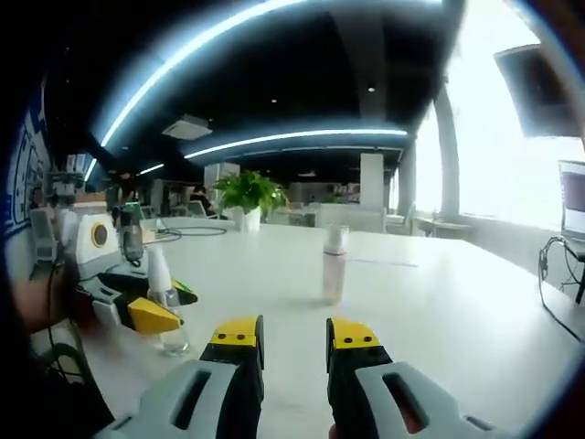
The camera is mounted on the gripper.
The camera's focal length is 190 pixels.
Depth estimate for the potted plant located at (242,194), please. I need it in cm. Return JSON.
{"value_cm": 88.7}
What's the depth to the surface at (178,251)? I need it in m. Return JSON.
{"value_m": 0.502}
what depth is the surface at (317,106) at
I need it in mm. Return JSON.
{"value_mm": 2817}
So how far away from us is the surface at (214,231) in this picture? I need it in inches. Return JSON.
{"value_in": 35.4}
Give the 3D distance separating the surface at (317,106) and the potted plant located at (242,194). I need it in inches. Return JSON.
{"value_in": 107.4}
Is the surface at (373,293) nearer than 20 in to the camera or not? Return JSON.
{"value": true}
